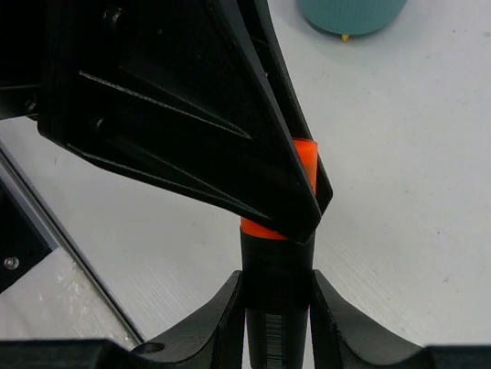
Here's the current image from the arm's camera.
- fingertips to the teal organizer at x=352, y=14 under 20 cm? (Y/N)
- N
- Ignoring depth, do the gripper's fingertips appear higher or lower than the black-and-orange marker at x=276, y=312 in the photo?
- higher
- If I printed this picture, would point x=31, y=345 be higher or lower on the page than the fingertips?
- lower
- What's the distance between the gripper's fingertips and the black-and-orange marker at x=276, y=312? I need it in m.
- 0.020 m
